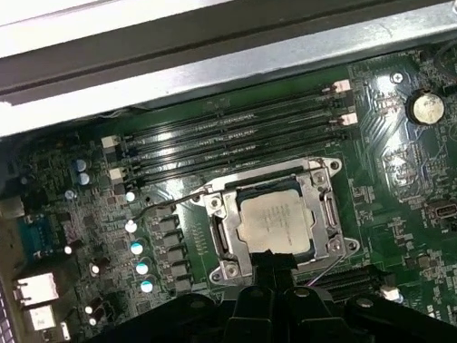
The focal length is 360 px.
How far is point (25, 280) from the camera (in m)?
0.215
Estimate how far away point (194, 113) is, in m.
0.238
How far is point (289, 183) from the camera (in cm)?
23.6
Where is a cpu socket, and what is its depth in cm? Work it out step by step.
Position in the image: (277, 208)
Endpoints: (212, 234), (337, 208)
Size in the image = sqrt((337 - 212)**2 + (234 - 208)**2) = 128 px
Real size ~ 8.4 cm
Distance = focal length * real size / size in the image = 360 * 8.4 / 128 = 23.6 cm
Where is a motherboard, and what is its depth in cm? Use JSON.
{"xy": [344, 167], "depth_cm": 24.0}
